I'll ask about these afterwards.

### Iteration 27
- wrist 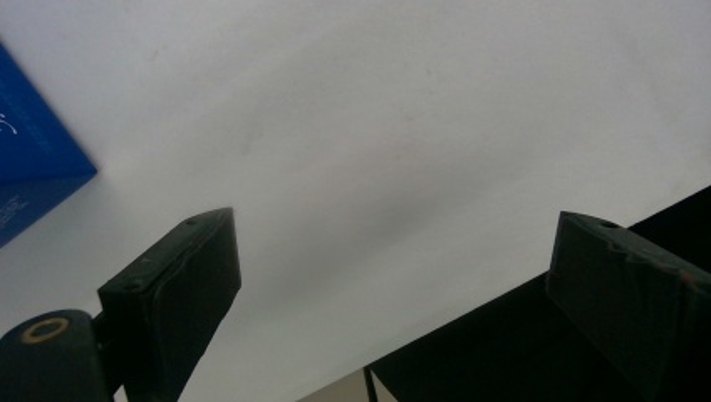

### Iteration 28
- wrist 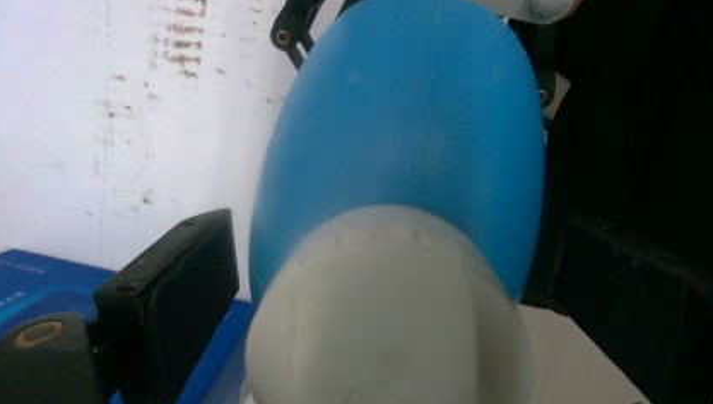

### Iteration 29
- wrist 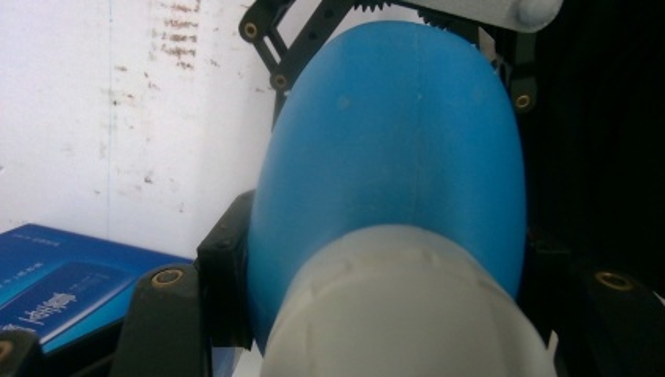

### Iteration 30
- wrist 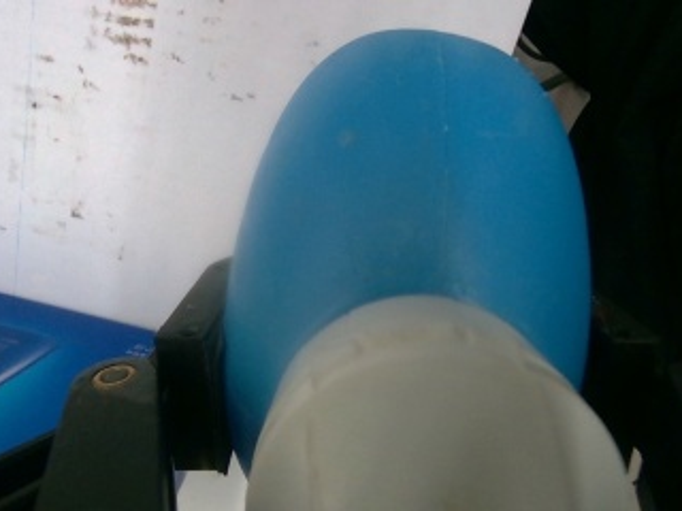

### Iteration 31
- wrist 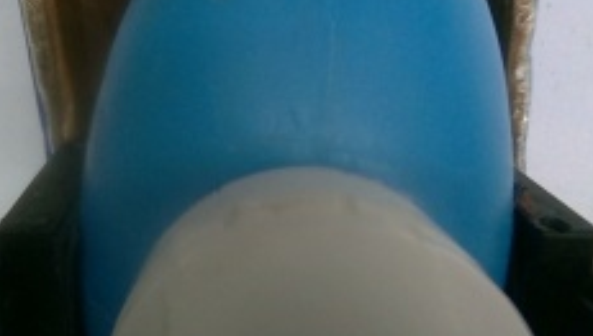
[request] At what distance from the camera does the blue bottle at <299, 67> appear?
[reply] approx. 6.9 centimetres
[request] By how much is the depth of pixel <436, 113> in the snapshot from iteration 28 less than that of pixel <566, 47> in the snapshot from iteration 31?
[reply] 21.6 centimetres
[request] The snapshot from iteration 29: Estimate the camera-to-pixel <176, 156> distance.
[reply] approx. 32.4 centimetres
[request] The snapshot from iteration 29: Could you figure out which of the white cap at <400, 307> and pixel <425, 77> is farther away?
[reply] pixel <425, 77>
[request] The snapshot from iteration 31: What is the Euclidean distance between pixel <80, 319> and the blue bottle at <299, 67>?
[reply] approx. 4.6 centimetres
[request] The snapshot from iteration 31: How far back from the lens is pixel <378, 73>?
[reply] approx. 7.1 centimetres
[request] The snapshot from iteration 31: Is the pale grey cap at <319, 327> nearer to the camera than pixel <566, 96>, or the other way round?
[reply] the pale grey cap at <319, 327>
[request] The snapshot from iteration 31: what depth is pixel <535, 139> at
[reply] approx. 30.0 centimetres
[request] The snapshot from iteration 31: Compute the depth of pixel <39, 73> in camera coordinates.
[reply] approx. 10.5 centimetres
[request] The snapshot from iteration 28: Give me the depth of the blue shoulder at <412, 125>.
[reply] approx. 7.1 centimetres
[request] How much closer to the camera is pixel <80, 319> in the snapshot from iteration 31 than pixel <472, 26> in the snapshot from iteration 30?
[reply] 21.3 centimetres
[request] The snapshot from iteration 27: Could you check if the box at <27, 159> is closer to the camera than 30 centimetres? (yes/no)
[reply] yes
